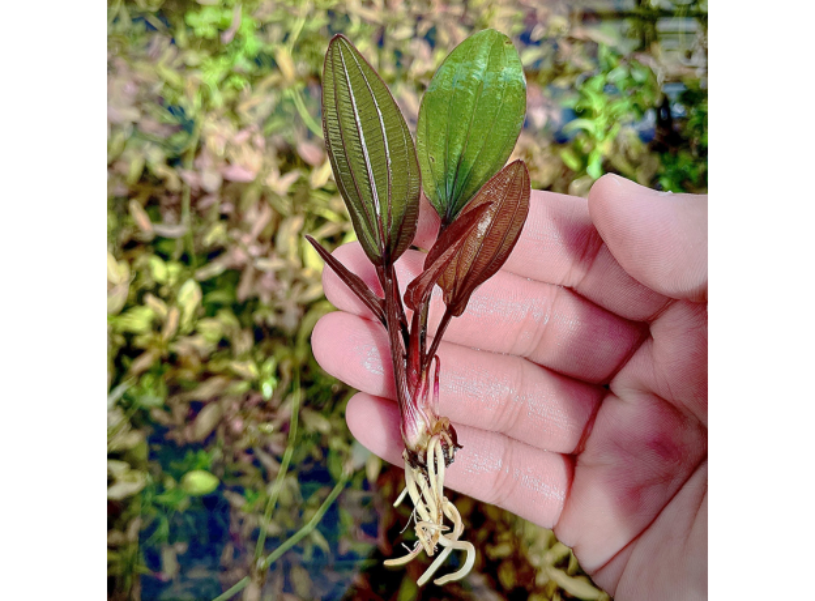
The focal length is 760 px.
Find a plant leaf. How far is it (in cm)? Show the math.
Location: (370, 152)
Edge pixels: (338, 34), (396, 259)
Apparent span = √((396 − 338)² + (259 − 34)²) = 232 px
True span ≈ 5.4 cm
Distance from the camera = focal length × true span / apparent span = 760 × 5.4 / 232 = 17.7 cm
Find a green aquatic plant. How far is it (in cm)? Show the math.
Location: (464, 238)
Edge pixels: (421, 583), (468, 38)
Apparent span = √((468 − 421)² + (583 − 38)²) = 547 px
True span ≈ 12.9 cm
Distance from the camera = focal length × true span / apparent span = 760 × 12.9 / 547 = 17.9 cm
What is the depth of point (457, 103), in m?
0.179
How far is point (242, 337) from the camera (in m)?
0.195
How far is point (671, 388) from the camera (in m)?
0.186
